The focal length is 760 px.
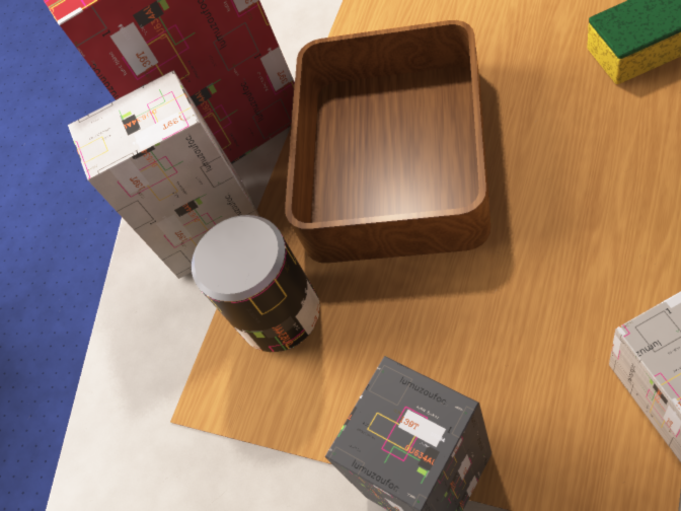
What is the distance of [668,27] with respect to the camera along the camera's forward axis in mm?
672

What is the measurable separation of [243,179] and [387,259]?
0.178 metres

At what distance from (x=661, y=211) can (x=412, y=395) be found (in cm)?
30.0

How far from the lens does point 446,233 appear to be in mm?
634

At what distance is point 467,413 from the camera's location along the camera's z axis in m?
0.464

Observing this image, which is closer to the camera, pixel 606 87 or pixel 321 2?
pixel 606 87

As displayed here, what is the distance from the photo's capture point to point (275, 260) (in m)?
0.568

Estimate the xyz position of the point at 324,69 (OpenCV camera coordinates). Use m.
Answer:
(-0.016, -0.186, 0.766)

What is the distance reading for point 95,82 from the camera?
6.340 ft

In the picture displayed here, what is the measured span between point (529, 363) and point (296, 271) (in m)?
0.198

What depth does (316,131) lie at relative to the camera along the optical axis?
0.758m

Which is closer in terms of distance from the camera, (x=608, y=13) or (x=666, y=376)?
(x=666, y=376)

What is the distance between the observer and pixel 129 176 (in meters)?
0.592

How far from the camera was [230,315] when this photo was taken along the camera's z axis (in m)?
0.593

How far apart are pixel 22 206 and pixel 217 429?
1.336 metres

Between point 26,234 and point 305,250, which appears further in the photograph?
point 26,234

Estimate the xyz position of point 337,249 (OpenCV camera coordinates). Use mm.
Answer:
(-2, -5, 664)
